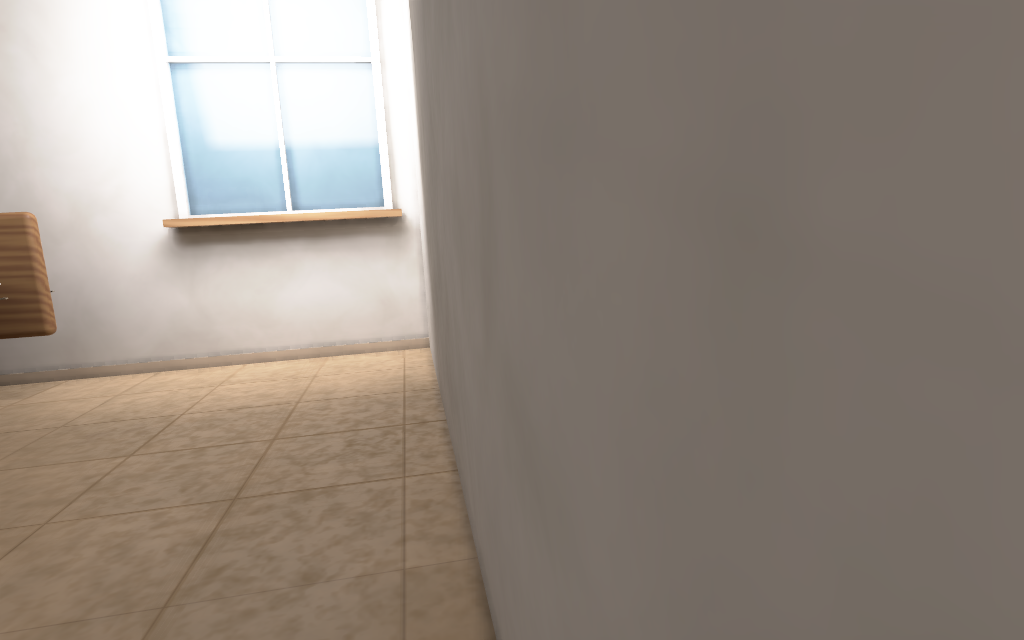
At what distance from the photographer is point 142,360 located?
3.099m

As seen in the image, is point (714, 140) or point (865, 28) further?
point (714, 140)

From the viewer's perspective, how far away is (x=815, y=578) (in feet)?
0.459

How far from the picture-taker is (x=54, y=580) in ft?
3.803

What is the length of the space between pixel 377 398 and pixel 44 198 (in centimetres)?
217.8

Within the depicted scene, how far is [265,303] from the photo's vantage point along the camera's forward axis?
10.426ft

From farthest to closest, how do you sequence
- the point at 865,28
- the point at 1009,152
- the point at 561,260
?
the point at 561,260 → the point at 865,28 → the point at 1009,152

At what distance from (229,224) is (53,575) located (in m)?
2.186

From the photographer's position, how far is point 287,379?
9.097 ft

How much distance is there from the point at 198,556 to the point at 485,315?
97.7 centimetres

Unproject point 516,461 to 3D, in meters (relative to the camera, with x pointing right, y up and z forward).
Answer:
(0.005, -0.147, 0.576)

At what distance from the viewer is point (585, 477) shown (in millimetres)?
333

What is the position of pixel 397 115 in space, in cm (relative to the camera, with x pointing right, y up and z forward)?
(-65.4, 116.8, 316.5)

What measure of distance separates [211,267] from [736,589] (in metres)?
3.426

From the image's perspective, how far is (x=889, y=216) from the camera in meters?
0.110

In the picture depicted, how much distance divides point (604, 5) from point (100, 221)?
11.625ft

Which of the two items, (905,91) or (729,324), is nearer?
(905,91)

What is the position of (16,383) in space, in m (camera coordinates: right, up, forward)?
(-2.665, -0.341, 2.980)

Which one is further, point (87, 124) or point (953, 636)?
point (87, 124)

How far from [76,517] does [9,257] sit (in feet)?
5.877

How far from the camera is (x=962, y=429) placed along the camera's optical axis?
0.324 ft

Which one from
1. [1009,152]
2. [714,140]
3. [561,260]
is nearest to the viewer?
[1009,152]

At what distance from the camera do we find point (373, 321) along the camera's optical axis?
330.7 cm
